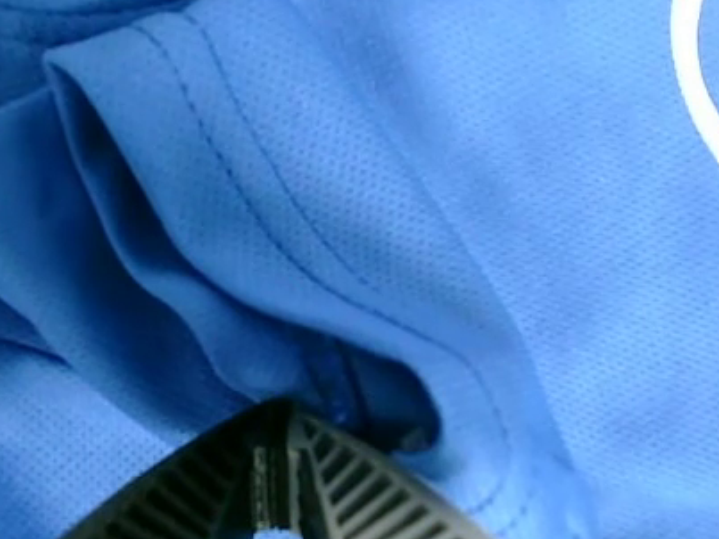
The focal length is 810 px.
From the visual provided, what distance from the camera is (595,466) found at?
0.151m

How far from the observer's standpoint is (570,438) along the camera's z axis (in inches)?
5.87

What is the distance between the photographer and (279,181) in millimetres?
119

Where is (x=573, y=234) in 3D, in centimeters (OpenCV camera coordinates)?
(3.8, -0.6, 14.7)

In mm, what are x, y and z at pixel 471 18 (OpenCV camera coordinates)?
(19, -42, 140)

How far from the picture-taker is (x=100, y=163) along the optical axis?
0.124m

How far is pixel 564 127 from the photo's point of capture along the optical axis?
14.6 centimetres

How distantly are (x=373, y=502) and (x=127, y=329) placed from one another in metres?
0.053

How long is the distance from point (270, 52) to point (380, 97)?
2.6 cm

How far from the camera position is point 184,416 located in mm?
131

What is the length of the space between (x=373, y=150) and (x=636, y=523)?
0.087 meters

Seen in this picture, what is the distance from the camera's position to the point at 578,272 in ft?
0.485

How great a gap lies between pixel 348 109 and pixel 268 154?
1.4cm

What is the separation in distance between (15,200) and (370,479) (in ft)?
0.226

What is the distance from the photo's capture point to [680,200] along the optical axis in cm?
15.0

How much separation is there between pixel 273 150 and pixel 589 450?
0.080 m

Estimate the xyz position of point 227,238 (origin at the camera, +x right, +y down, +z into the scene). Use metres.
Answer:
(-0.020, -0.005, 0.121)

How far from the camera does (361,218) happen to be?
0.121 meters
